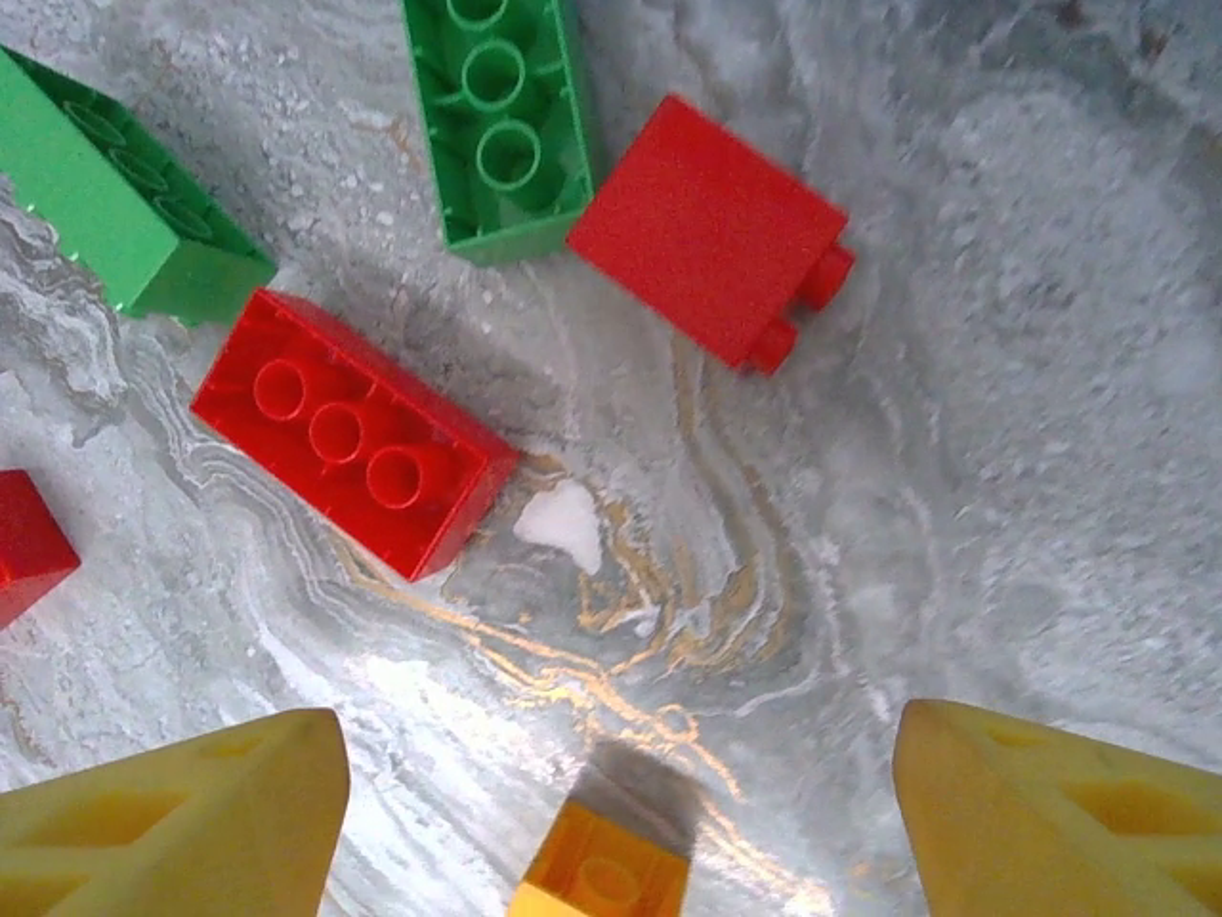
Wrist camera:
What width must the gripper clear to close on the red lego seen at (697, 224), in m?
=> 0.031 metres
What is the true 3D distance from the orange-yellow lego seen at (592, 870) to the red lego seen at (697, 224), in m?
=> 0.128 metres
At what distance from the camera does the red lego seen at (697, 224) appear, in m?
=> 0.127 metres
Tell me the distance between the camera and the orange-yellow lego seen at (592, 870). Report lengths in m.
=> 0.152 metres
